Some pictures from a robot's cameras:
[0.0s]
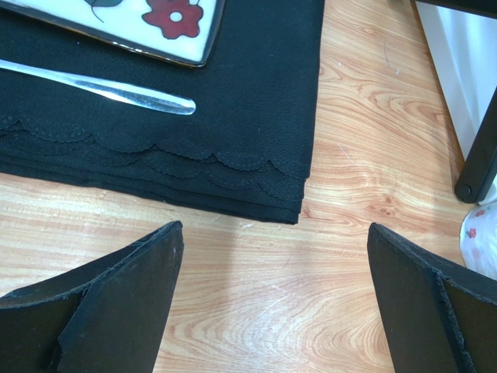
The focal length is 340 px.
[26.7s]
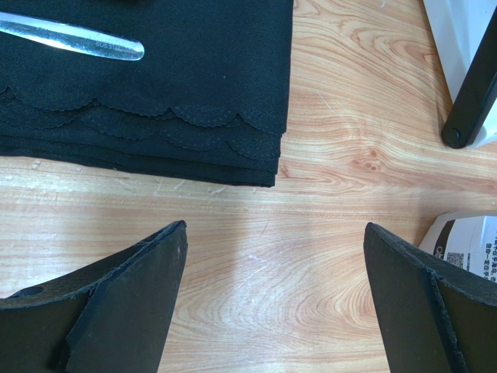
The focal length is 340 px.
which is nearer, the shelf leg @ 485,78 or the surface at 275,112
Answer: The surface at 275,112
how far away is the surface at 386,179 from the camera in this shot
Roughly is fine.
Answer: 10 in
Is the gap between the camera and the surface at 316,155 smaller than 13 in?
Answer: Yes
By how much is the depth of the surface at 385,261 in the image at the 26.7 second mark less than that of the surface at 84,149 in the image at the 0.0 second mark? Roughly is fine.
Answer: 4 in
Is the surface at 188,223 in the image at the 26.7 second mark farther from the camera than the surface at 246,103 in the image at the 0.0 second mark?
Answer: No
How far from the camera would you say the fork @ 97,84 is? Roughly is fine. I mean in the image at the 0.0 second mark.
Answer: 9 in
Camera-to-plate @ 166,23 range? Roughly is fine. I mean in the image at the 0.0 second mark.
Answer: 9 in
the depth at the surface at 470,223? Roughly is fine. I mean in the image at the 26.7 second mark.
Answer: 8 in
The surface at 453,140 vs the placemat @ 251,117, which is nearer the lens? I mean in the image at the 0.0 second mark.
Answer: The placemat @ 251,117
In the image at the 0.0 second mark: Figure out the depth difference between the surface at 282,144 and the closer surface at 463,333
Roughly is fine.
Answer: 7 in
